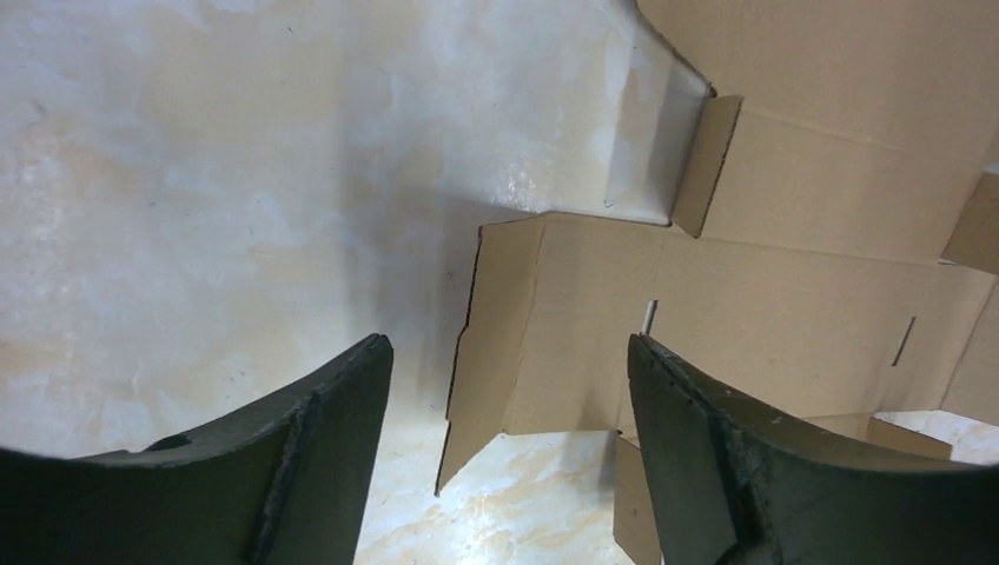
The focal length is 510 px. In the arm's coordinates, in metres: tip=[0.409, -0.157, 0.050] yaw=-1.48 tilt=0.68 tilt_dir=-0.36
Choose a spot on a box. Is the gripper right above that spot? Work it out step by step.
Box: pixel (838, 193)
Going straight down, the gripper lands at: (474, 311)
Error right in the image ≈ 0.168 m
Error up in the image ≈ 0.037 m
Image right, in the arm's axes = (cos(yaw), sin(yaw)) = (cos(-1.48), sin(-1.48)) = (0.091, -0.996)
Image up, in the arm's axes = (-sin(yaw), cos(yaw)) = (0.996, 0.091)
Move = error right * image right + error up * image up = 0.168 * (0.091, -0.996) + 0.037 * (0.996, 0.091) = (0.052, -0.164) m
New position = tip + move = (0.409, -0.157) + (0.052, -0.164) = (0.461, -0.321) m
Distance to move = sqrt(0.052^2 + (-0.164)^2) = 0.172 m
Lined up (within 0.02 m)? 0.172 >= 0.02, so no
